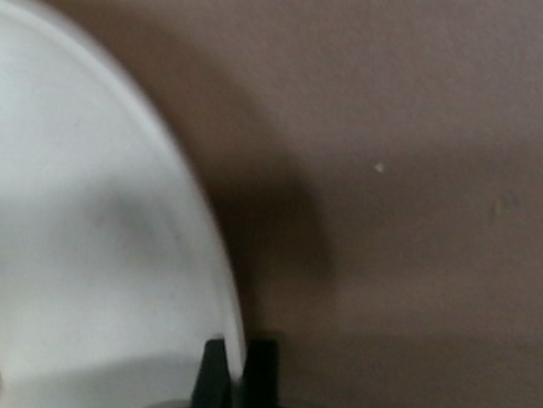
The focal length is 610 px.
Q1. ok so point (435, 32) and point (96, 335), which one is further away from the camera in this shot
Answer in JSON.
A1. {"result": "point (96, 335)"}

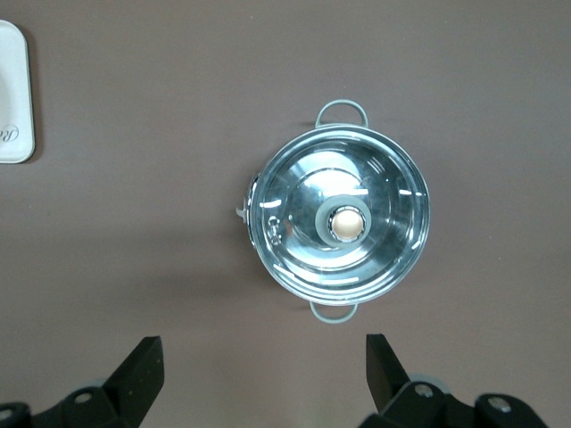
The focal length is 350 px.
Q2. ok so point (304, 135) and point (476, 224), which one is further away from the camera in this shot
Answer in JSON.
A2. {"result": "point (476, 224)"}

